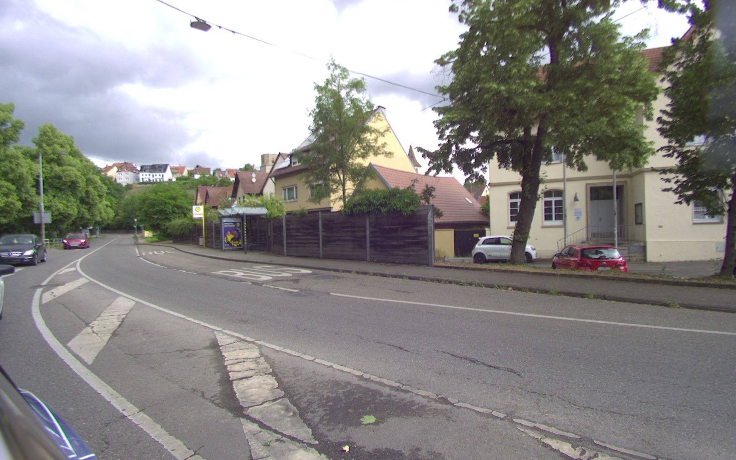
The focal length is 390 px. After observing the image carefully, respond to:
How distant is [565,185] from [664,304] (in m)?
15.2

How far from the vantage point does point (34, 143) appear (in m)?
49.3

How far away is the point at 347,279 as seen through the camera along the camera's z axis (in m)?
11.9

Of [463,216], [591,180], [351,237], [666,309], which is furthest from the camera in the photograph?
[463,216]

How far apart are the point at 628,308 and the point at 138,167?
127 ft

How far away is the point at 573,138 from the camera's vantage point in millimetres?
14059

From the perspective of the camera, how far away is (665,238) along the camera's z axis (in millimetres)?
19530

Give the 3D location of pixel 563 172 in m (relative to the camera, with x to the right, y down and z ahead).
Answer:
(11.71, -3.36, 23.37)

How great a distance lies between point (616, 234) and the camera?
2315cm

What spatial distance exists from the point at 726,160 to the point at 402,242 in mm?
8822

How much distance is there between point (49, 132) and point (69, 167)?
4.53m

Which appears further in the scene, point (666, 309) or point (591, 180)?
point (591, 180)

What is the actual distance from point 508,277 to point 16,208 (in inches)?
1637

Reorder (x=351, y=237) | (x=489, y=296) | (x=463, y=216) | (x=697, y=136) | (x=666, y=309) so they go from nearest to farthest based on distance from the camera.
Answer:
(x=666, y=309) → (x=489, y=296) → (x=697, y=136) → (x=351, y=237) → (x=463, y=216)

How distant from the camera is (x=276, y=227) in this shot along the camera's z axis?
854 inches

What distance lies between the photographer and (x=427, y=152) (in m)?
15.1

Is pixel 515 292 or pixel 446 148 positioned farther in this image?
pixel 446 148

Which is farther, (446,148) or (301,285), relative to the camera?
(446,148)

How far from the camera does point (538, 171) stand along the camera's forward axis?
43.2 feet

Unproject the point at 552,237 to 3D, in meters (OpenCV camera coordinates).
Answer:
(11.16, 0.47, 23.67)

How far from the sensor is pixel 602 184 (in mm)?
22494

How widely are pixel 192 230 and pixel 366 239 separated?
28.3 metres

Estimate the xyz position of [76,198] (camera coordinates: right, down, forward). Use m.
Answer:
(-38.74, -4.07, 51.32)
